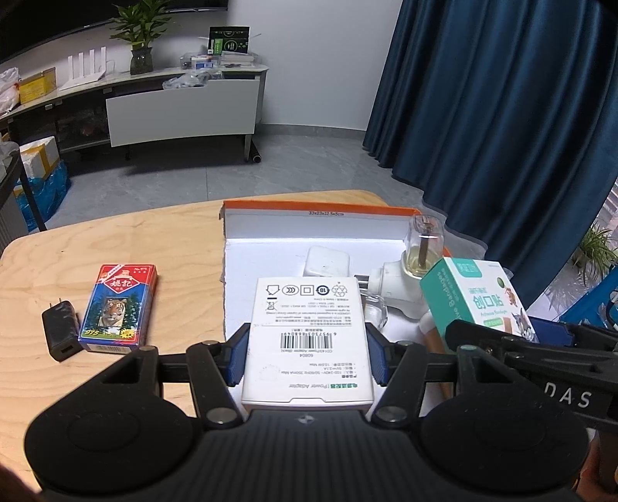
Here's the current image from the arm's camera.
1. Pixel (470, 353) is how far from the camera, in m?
0.09 m.
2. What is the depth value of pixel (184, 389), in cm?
19 cm.
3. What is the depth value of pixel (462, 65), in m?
0.93 m.
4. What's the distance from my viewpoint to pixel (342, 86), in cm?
147 cm.
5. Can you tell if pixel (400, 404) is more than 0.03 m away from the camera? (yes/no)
Yes.
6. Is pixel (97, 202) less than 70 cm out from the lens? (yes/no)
No.
